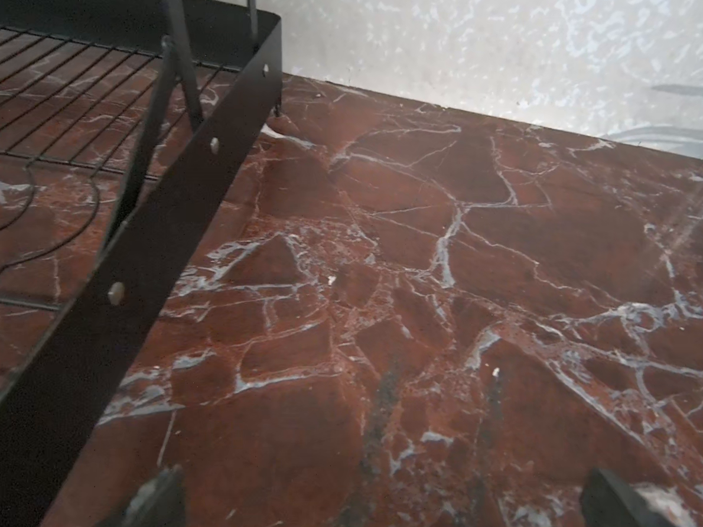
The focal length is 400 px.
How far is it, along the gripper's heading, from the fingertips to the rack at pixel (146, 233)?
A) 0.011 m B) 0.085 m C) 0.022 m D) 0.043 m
B)
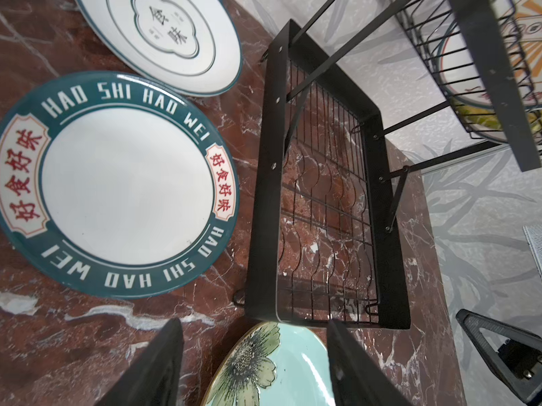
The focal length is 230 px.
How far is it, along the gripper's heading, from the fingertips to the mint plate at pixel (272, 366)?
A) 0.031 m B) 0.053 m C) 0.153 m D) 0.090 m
D)
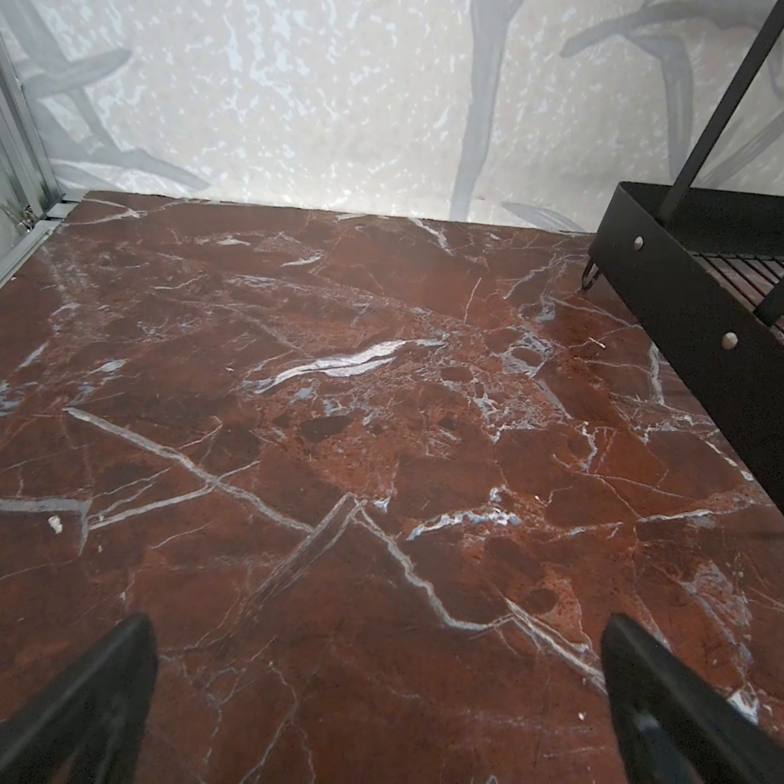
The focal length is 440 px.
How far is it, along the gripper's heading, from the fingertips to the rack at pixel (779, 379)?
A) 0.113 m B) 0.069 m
A)
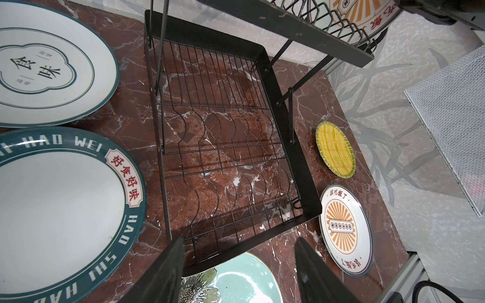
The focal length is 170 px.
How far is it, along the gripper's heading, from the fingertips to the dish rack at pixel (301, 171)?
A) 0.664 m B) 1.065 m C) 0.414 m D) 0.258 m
D)
